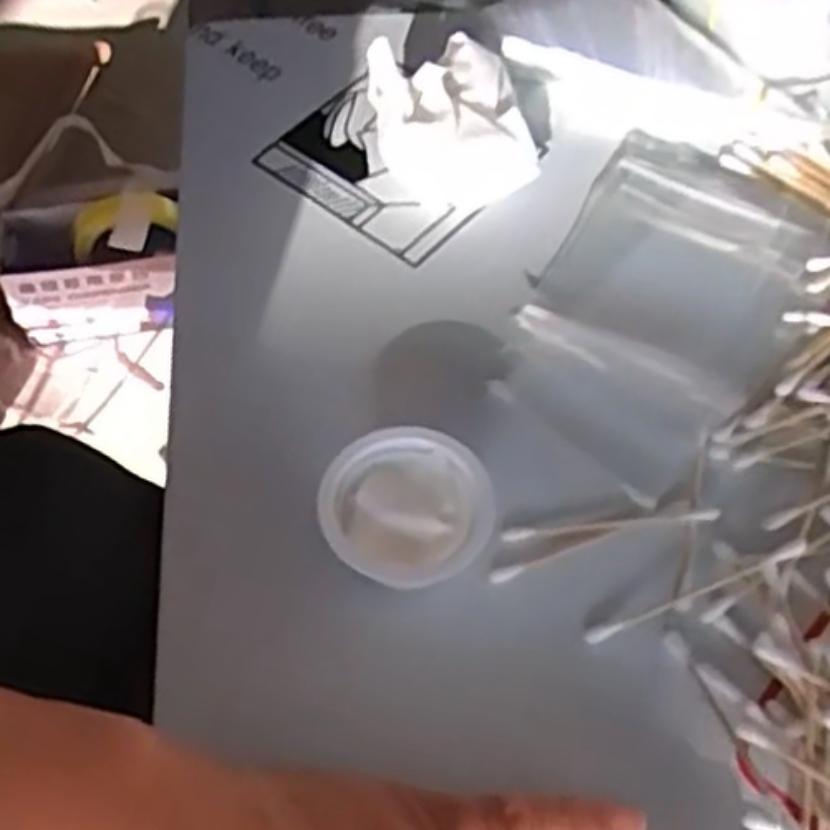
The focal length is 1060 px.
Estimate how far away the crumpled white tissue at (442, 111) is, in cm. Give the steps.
Edges: (461, 32), (462, 209)
True size: about 7.4 cm
Size in the image = sqrt((462 - 461)^2 + (209 - 32)^2) = 177 px
Depth = focal length * true size / size in the image = 1060 * 7.4 / 177 = 44.3 cm
